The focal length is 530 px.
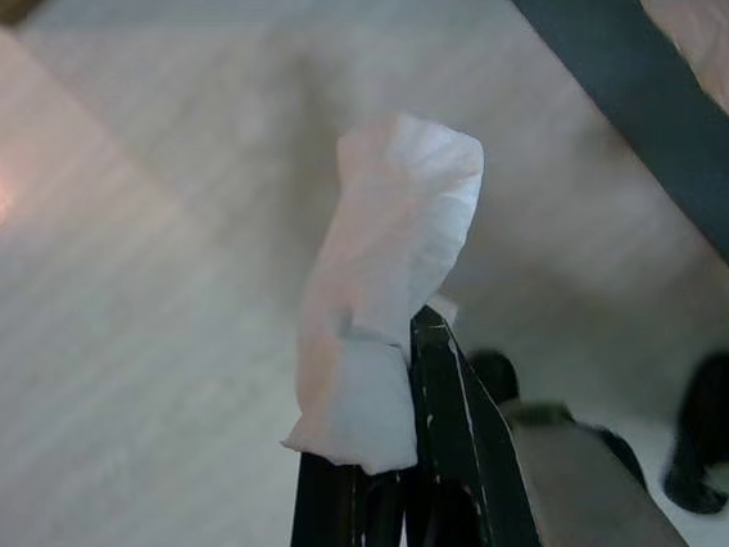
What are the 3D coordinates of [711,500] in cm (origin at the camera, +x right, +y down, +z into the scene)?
(38.9, 25.4, 58.3)

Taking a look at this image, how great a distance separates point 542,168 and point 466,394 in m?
0.586

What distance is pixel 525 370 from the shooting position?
634mm

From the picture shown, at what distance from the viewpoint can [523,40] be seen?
1.946ft

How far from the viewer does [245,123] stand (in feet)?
2.081

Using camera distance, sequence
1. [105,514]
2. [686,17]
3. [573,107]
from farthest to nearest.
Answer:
[105,514]
[573,107]
[686,17]

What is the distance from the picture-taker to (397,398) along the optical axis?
0.071 m

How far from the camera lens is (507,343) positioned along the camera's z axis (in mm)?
632

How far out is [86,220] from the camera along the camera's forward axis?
26.15 inches

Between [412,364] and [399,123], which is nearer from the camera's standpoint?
[412,364]

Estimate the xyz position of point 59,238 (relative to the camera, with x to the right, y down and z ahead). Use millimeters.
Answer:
(-399, -46, 671)

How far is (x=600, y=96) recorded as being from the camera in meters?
0.585

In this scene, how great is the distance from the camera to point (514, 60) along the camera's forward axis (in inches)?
23.50

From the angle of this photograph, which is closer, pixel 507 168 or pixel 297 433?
pixel 297 433

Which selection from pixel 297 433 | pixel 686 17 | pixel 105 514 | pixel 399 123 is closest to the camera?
pixel 297 433

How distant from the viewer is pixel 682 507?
0.618 meters

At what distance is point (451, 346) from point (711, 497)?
0.670 m

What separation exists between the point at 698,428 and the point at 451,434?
65.5cm

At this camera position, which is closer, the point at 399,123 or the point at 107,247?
the point at 399,123

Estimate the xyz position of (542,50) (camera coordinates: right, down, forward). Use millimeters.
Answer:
(205, -257, 593)

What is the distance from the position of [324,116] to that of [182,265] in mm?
258

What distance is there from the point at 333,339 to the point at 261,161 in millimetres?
595

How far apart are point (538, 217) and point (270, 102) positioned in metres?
0.352
